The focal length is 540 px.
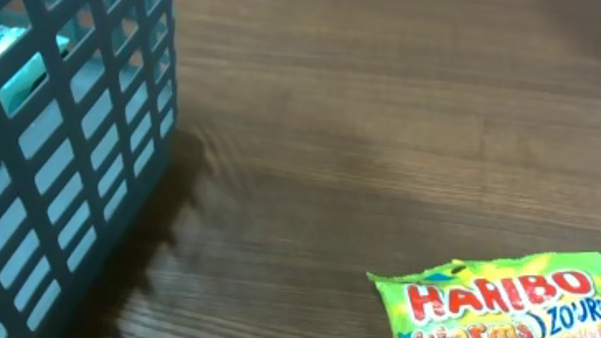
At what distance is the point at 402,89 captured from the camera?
0.48 meters

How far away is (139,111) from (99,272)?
0.11 m

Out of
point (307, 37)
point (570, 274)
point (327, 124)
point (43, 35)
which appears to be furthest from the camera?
point (307, 37)

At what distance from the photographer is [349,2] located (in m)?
0.57

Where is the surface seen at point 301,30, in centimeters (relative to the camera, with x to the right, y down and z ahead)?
(0.1, -13.4, 53.7)

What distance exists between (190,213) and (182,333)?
0.302 feet

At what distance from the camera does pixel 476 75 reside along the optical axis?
49.6 centimetres

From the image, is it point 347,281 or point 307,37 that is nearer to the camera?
point 347,281

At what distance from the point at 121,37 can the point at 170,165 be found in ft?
0.49

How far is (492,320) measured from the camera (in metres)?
0.28

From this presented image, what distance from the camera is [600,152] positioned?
0.43m

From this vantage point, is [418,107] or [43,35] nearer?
[43,35]

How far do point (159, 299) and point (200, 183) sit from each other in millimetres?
97

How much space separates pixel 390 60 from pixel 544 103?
14.2cm

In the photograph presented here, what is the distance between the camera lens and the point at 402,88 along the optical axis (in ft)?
1.57

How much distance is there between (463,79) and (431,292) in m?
0.26

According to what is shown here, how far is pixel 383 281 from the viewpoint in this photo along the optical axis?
307mm

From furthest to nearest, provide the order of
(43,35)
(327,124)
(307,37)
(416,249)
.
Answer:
(307,37), (327,124), (416,249), (43,35)

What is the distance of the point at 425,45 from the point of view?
525 millimetres

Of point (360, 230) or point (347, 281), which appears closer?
point (347, 281)

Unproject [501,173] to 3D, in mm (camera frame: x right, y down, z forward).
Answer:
(155, 4, 412)

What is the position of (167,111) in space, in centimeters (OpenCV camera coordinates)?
(-8.6, -3.7, 35.6)

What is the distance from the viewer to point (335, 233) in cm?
36.8
